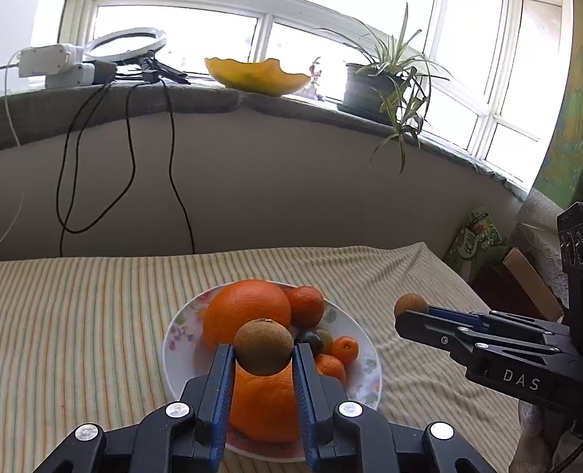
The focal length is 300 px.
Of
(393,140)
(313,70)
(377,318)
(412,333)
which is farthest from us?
(313,70)

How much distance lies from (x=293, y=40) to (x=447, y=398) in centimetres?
133.0

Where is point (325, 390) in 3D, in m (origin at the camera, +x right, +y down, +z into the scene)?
(0.012, 0.049, 0.088)

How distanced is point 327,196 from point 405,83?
27.2cm

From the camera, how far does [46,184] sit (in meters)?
0.342

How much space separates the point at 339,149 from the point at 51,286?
502 millimetres

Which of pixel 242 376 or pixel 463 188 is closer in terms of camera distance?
pixel 242 376

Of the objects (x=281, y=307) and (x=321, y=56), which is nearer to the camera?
(x=281, y=307)

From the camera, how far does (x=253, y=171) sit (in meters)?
0.495

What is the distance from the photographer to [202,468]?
58 millimetres

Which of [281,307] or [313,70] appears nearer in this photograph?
[281,307]

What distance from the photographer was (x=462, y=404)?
24.2 cm

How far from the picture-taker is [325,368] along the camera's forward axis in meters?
0.213

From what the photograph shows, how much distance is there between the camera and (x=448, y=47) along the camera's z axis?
4.320 ft

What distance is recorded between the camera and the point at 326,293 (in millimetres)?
364

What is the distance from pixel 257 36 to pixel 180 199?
95.8cm

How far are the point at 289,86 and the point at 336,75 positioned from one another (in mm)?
848

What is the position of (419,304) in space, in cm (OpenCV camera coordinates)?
(9.0, 4.5, 19.2)

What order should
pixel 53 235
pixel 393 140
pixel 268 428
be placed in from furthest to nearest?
pixel 393 140, pixel 53 235, pixel 268 428

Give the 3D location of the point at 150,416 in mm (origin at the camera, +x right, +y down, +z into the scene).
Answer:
(-40, 51, 67)

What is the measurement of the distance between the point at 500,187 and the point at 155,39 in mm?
1137

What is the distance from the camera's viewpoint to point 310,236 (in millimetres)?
618

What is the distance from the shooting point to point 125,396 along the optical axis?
18.0 cm
